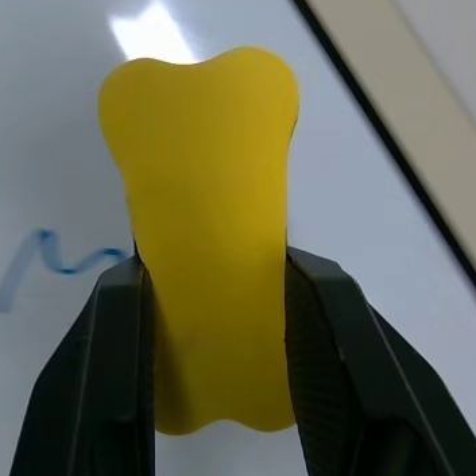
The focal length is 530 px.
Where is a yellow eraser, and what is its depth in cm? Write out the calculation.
Position in the image: (197, 135)
Edge pixels: (194, 65), (233, 419)
Size in the image = √((233 - 194)² + (419 - 65)²) = 356 px
Real size ≈ 6.4 cm
Distance from the camera = focal length · real size / size in the image = 530 · 6.4 / 356 = 9.5 cm
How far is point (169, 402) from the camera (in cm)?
9.4
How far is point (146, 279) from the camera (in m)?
0.089
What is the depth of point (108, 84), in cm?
9.8
